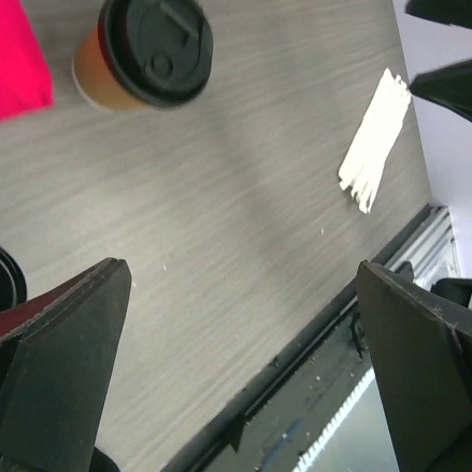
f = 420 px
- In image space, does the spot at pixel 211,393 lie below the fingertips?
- Yes.
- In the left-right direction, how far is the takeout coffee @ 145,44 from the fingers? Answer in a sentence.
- The horizontal offset in the image from the tool tip to the takeout coffee @ 145,44 is 6.5 centimetres to the left.
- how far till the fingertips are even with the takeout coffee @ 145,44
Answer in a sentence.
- The forward offset of the takeout coffee @ 145,44 from the gripper's fingertips along the gripper's pointing direction is 18.4 centimetres.
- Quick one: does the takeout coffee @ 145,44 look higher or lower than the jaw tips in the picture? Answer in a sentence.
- The takeout coffee @ 145,44 is higher in the picture.
